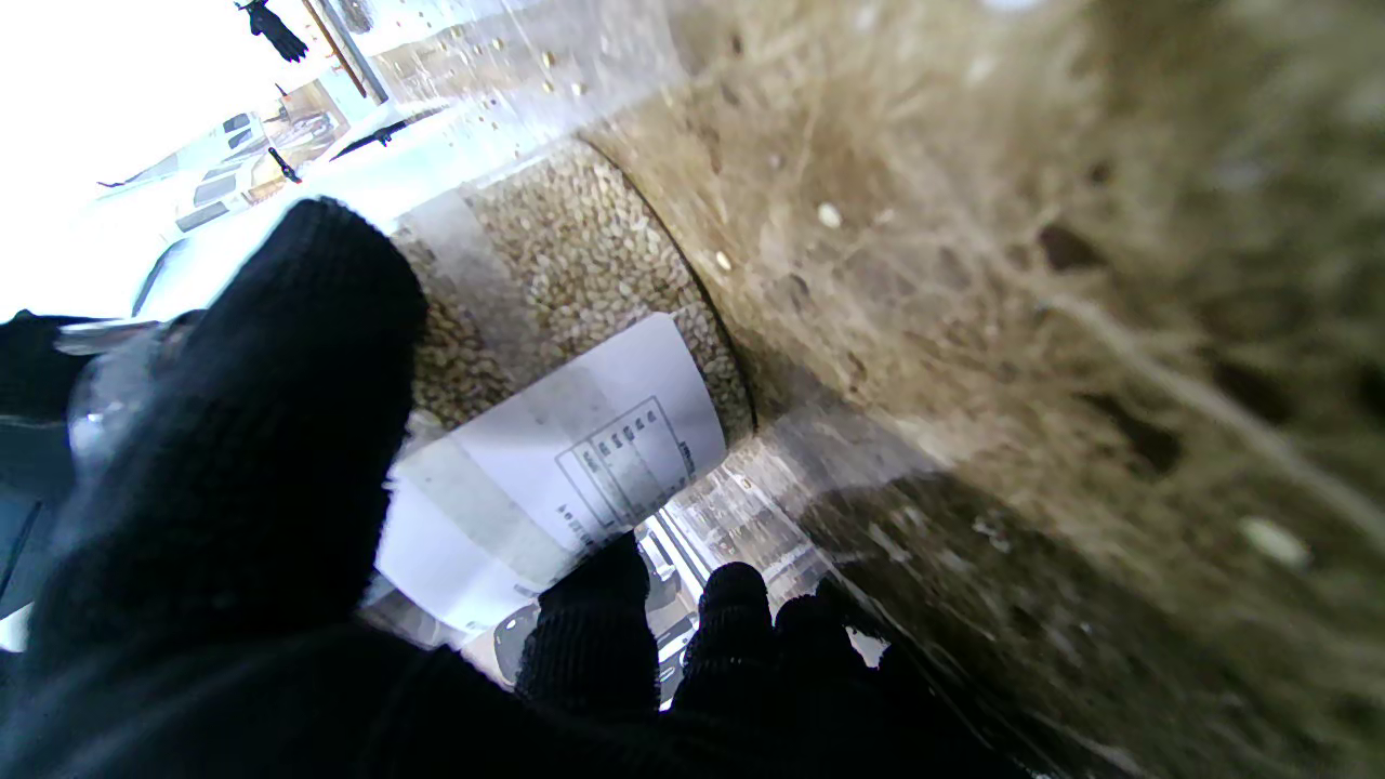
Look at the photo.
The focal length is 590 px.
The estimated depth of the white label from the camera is 3.7 inches.
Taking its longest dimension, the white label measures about 2.3 inches.
